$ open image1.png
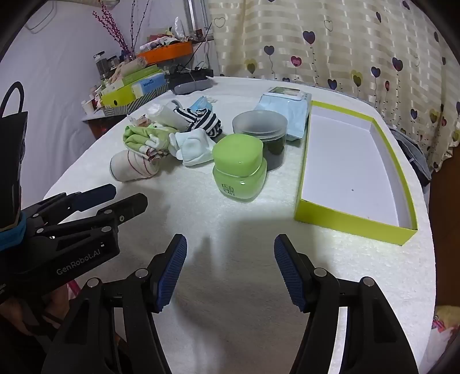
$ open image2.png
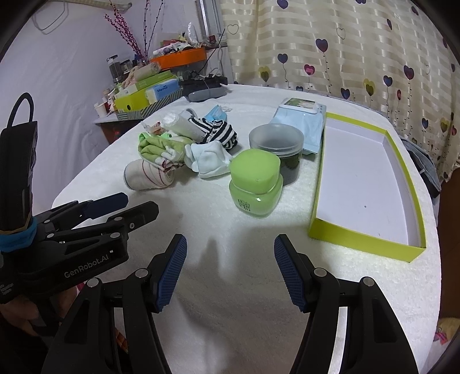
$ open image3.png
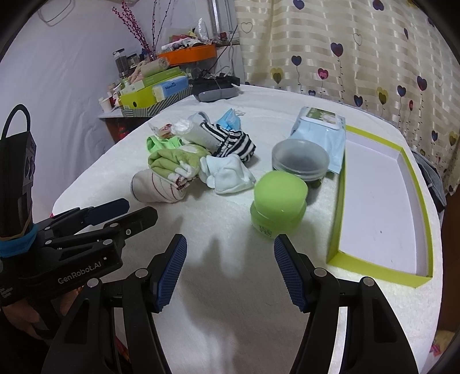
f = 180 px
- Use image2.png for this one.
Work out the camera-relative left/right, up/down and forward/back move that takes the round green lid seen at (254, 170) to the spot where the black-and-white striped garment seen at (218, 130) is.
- 4.0 cm left, then 6.5 cm up, then 6.9 cm forward
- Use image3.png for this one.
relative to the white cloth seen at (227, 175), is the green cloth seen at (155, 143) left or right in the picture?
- left
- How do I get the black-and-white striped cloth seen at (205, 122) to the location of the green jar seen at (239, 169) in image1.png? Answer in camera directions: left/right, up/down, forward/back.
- 4.1 cm right, then 7.7 cm down, then 6.9 cm back
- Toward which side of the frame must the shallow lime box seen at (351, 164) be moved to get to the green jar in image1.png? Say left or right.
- left
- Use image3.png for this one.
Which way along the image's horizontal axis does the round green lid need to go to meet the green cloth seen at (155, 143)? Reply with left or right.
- left
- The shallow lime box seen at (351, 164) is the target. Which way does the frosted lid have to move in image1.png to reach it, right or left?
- right
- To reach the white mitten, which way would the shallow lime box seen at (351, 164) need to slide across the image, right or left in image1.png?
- left
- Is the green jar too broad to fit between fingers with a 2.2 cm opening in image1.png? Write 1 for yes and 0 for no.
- 1
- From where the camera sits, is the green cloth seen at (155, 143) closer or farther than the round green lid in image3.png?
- farther
